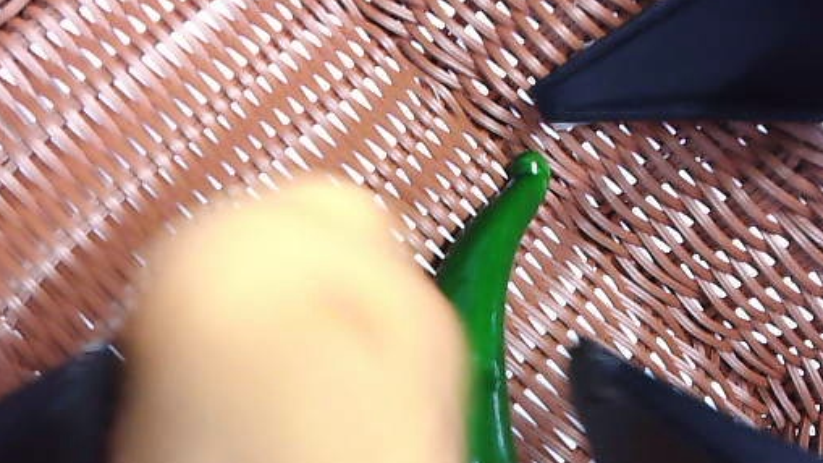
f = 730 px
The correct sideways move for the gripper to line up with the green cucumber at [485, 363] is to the right.
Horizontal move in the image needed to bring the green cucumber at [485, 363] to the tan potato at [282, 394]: left.
